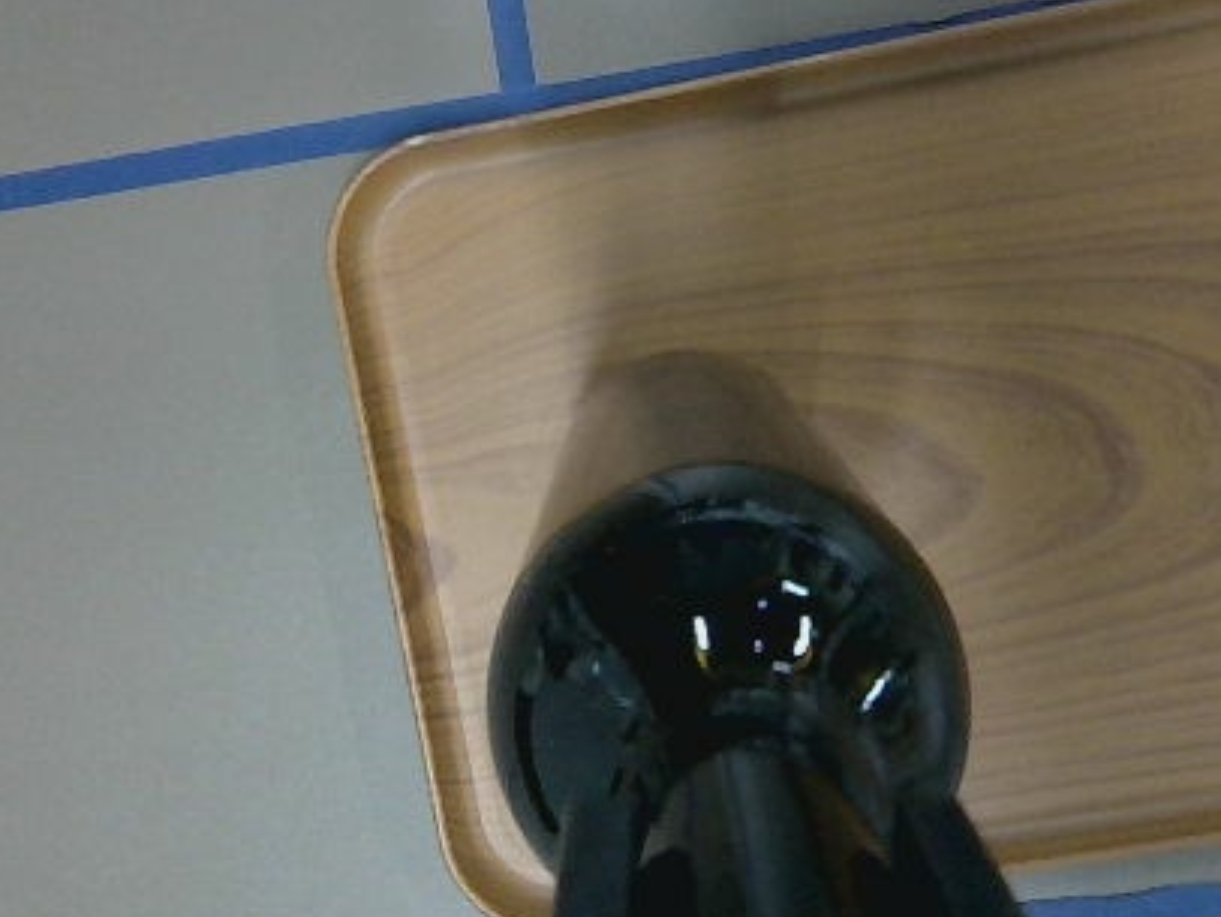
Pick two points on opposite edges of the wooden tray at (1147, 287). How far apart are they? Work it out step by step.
True span ≈ 22.4 cm
Edge pixels: (896, 42), (1048, 855)
Apparent span = √((1048 - 896)² + (855 - 42)²) = 827 px
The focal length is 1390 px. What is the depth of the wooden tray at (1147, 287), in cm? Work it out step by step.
Distance from the camera = focal length · true span / apparent span = 1390 · 22.4 / 827 = 37.6 cm
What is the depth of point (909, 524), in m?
0.378
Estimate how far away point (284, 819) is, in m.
0.399
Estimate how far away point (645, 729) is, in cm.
18.6
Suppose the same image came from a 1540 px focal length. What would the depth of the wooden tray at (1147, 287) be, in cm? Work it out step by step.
Distance from the camera = focal length · true span / apparent span = 1540 · 22.4 / 827 = 41.7 cm
